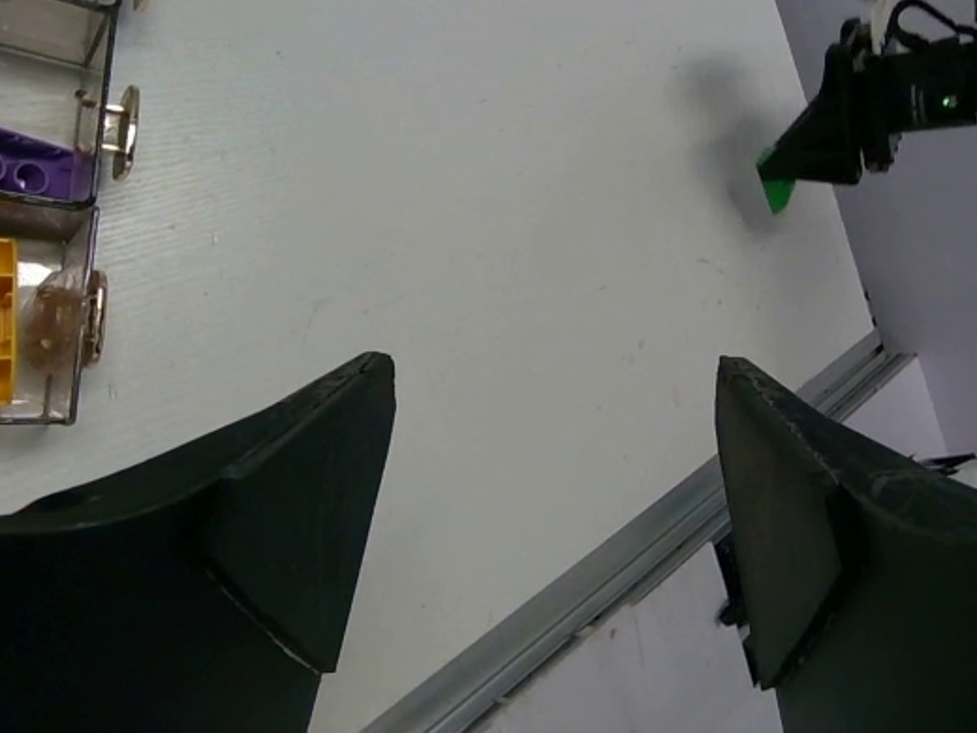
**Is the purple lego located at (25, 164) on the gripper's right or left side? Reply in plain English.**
To line up with the purple lego located at (25, 164), the gripper must shift left.

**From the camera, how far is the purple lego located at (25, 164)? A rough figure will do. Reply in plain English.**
The purple lego located at (25, 164) appears at a camera distance of 12 inches.

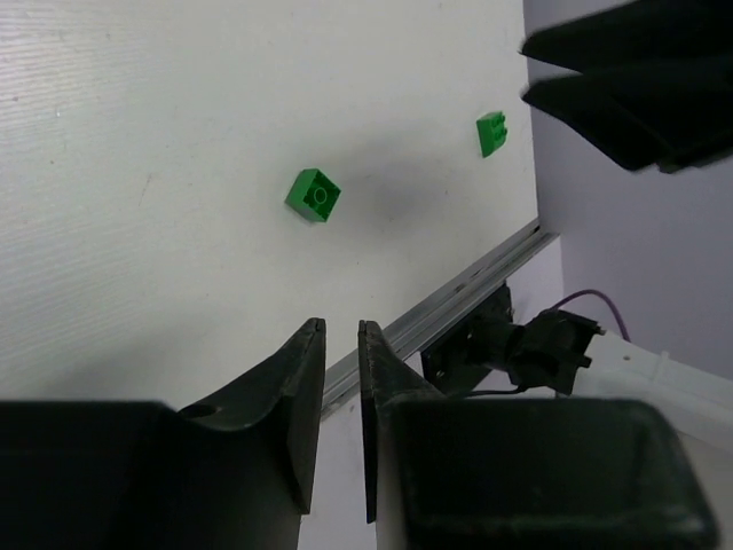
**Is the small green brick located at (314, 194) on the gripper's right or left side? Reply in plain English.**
To line up with the small green brick located at (314, 194), the gripper must shift left.

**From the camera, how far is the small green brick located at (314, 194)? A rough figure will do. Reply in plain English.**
The small green brick located at (314, 194) appears at a camera distance of 14 inches.

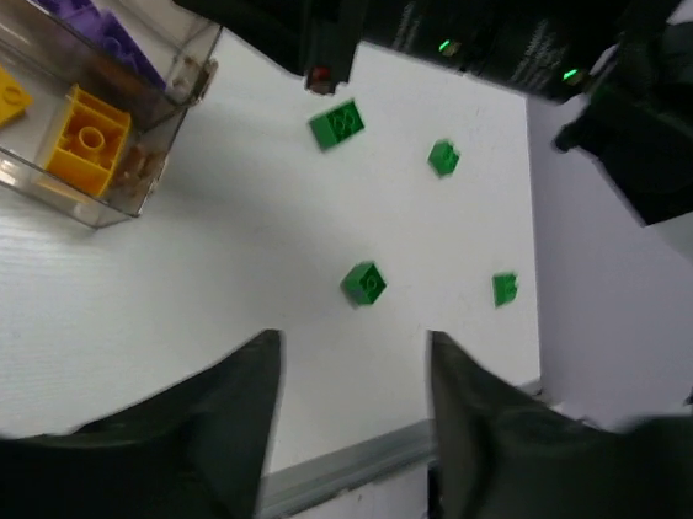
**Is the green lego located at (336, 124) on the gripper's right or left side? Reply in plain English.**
To line up with the green lego located at (336, 124), the gripper must shift left.

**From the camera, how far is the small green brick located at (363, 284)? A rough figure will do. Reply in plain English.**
The small green brick located at (363, 284) appears at a camera distance of 19 inches.

